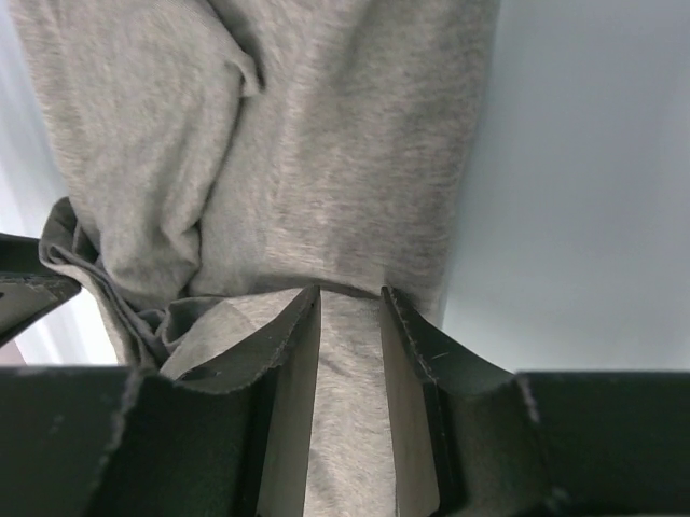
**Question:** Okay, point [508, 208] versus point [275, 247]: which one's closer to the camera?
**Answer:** Point [508, 208]

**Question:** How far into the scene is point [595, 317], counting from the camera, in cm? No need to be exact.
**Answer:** 12 cm

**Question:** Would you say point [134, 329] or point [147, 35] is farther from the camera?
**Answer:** Point [134, 329]

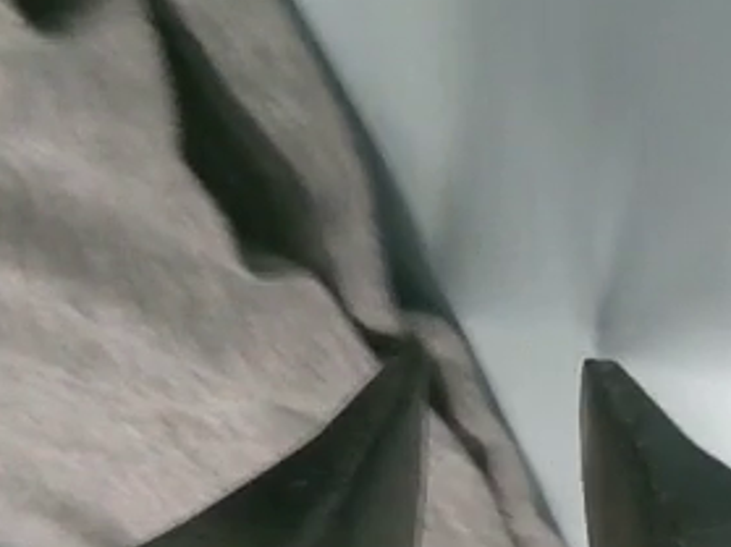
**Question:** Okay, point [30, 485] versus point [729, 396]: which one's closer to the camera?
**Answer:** Point [729, 396]

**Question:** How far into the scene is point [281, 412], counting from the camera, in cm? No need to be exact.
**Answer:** 17 cm

